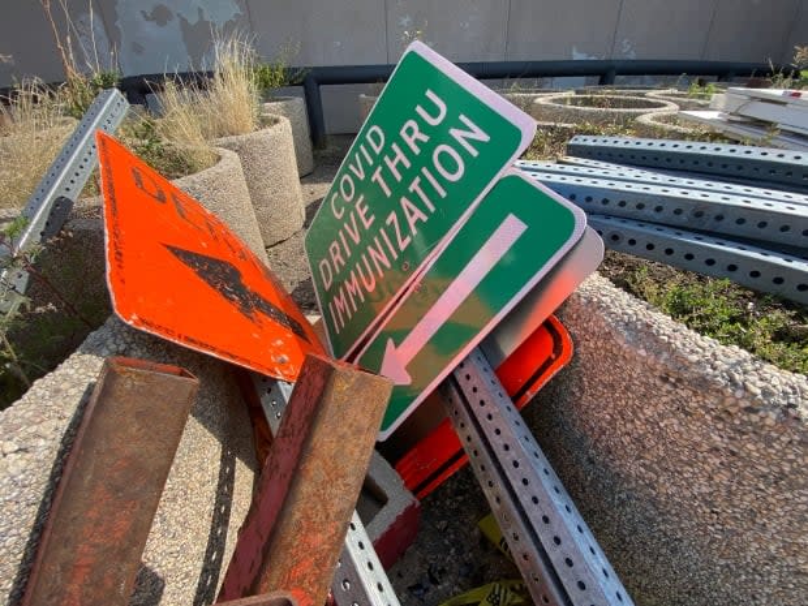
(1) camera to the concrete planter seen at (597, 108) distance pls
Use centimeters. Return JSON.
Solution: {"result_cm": 253.2}
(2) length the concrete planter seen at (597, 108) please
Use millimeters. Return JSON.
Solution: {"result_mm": 746}
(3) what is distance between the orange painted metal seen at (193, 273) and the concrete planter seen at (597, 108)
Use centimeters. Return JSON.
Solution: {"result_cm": 223.4}
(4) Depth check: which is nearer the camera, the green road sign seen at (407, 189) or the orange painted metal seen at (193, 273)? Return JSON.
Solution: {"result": "orange painted metal"}
